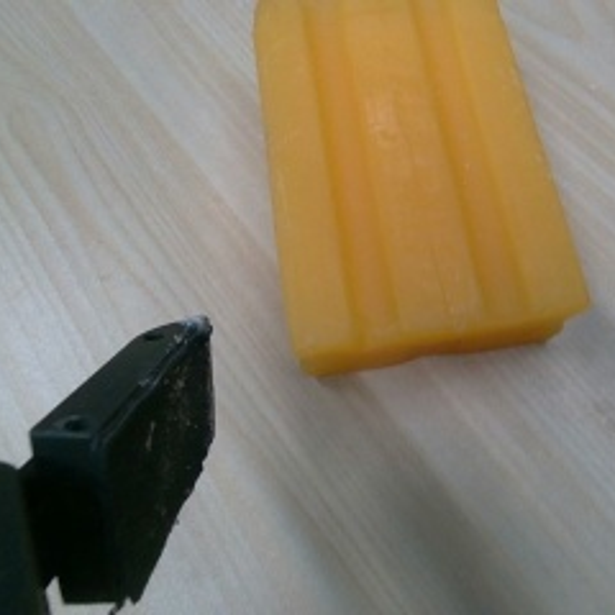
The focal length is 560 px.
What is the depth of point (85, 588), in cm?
6.7
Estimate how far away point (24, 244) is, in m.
0.17
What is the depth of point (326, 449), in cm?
14.7
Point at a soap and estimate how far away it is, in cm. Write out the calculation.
Location: (431, 262)
Edge pixels: (272, 190), (541, 150)
Size in pixels = √((541 - 272)² + (190 - 150)²) = 272 px
Actual size ≈ 6.8 cm
Depth = focal length × actual size / size in pixels = 560 × 6.8 / 272 = 14.0 cm
